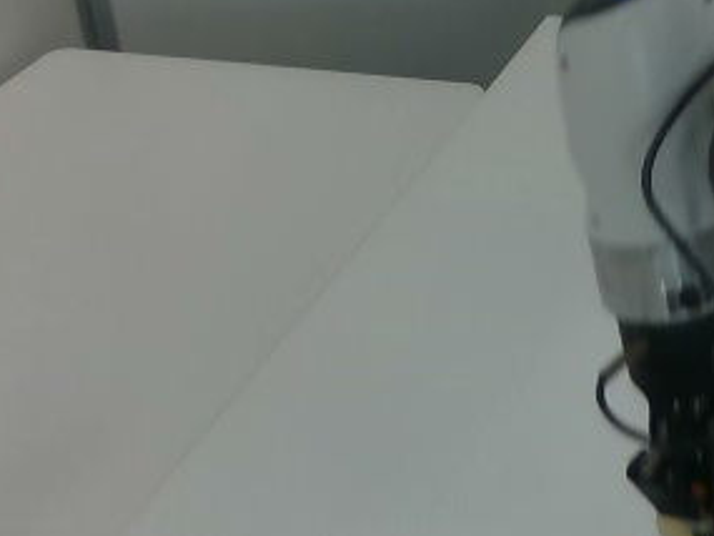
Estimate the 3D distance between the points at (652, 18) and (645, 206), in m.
0.100
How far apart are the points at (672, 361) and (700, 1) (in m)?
0.201
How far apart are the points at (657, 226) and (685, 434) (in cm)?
13.7
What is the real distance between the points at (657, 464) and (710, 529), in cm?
8.3
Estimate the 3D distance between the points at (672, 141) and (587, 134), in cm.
4.5
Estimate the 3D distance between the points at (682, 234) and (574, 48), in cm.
11.5
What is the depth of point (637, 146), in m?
0.798
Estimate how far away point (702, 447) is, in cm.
91.1
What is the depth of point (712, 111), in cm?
80.5
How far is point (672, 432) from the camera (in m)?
0.891
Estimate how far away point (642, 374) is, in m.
0.889
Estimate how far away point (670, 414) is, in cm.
89.0
